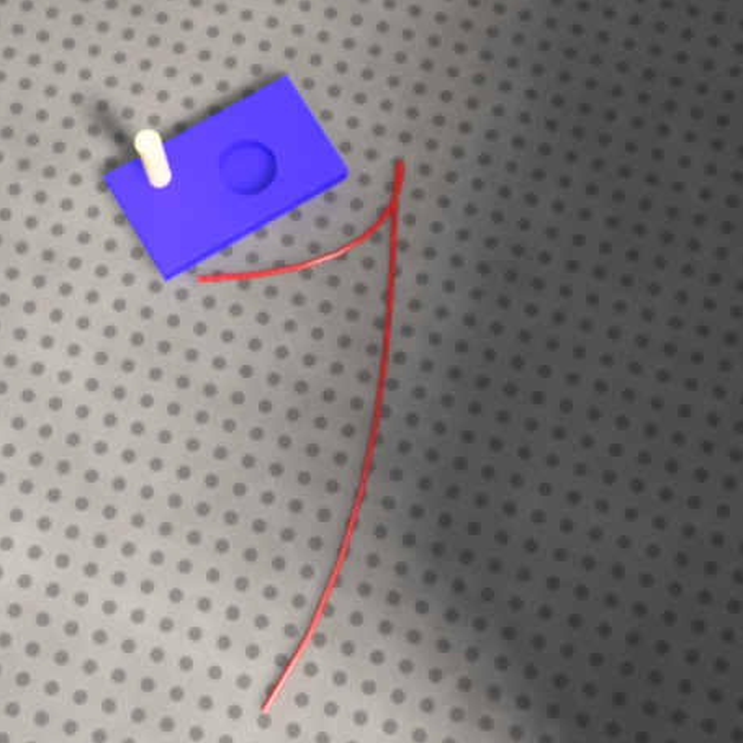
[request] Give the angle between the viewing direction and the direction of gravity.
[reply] 12 deg
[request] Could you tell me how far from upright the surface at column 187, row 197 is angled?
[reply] 90 deg
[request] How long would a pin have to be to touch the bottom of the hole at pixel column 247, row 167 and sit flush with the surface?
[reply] 1 centimeter
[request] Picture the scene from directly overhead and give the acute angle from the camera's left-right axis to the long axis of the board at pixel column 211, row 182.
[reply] 32 deg
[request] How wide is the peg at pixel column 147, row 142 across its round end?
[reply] 1 centimeter
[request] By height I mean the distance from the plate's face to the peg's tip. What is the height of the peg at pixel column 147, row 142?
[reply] 4 centimeters
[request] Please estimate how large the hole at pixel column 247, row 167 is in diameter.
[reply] 3 centimeters
